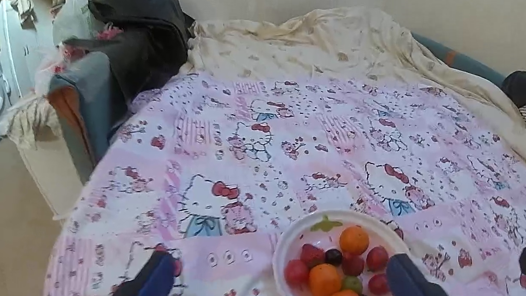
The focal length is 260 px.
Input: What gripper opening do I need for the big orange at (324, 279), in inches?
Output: 1.5 in
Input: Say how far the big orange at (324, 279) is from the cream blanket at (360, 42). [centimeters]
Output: 135.1 cm
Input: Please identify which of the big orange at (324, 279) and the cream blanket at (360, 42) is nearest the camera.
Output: the big orange
